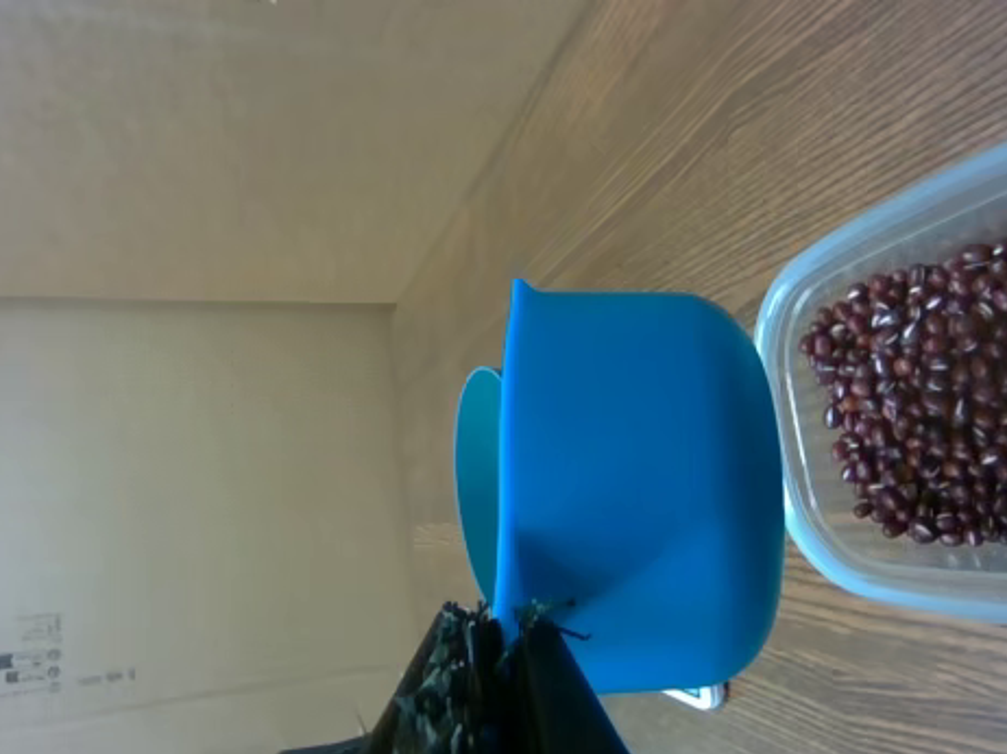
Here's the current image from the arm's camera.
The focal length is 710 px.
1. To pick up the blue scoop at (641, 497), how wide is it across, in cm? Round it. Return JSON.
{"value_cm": 4}
